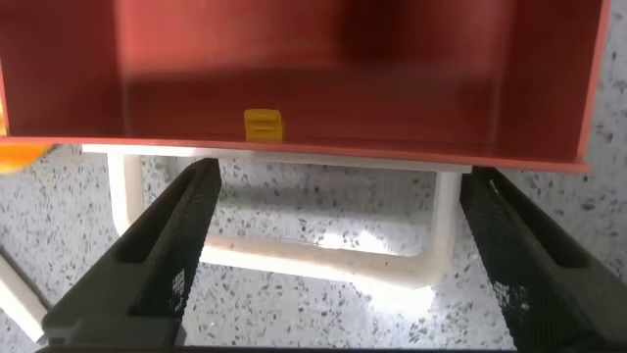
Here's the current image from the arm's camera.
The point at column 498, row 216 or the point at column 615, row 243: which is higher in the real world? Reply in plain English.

The one that's higher is the point at column 498, row 216.

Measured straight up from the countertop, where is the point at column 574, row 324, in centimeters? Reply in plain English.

Relative to the countertop, the height of the point at column 574, row 324 is 9.2 cm.

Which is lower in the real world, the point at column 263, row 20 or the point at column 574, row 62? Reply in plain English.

Of the point at column 263, row 20 and the point at column 574, row 62, the point at column 263, row 20 is lower.

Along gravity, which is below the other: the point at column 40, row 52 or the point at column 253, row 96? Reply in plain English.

The one that's lower is the point at column 253, row 96.

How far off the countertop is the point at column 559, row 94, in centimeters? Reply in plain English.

Measured up from the countertop, the point at column 559, row 94 is at 4.8 cm.

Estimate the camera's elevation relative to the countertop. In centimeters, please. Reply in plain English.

The lens's height over the countertop is 16.3 cm.

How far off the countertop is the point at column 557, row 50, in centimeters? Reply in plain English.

The point at column 557, row 50 is 4.3 cm above the countertop.

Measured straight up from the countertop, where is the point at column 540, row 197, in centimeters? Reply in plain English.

Measured up from the countertop, the point at column 540, row 197 is at 0.0 cm.

